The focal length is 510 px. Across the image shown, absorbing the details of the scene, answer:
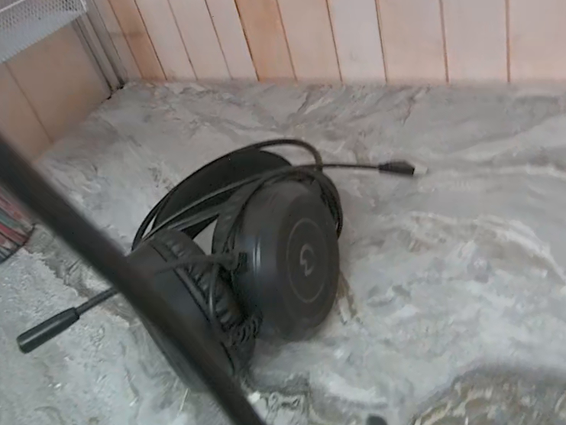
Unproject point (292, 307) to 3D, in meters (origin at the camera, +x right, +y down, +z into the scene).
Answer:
(0.007, 0.053, 0.325)

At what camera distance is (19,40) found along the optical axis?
62.3 centimetres

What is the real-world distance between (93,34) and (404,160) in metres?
0.586

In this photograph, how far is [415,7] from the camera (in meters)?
0.553

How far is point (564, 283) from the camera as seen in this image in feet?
1.100

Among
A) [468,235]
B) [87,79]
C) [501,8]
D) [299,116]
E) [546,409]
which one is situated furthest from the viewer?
[87,79]

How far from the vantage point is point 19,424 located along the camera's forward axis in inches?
15.65

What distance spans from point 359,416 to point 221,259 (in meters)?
0.121

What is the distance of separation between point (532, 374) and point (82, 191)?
0.504 m

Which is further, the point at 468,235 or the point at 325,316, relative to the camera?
the point at 468,235

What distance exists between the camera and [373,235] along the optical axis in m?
0.420

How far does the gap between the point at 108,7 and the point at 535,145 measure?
66.9cm

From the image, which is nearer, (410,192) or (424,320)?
(424,320)

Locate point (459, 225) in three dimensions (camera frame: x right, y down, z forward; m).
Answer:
(0.139, 0.008, 0.399)

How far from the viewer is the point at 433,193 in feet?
1.424

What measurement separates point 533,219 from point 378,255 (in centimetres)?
12.0

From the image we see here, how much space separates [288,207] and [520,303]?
0.537 ft

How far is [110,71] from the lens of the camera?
86.4 centimetres

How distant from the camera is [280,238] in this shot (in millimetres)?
320

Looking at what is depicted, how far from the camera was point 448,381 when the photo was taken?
0.316m

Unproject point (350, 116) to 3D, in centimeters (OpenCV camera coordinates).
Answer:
(7.6, -10.2, 55.9)

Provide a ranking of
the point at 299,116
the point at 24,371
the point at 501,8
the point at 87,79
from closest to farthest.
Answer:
1. the point at 24,371
2. the point at 501,8
3. the point at 299,116
4. the point at 87,79

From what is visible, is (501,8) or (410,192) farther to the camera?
(501,8)
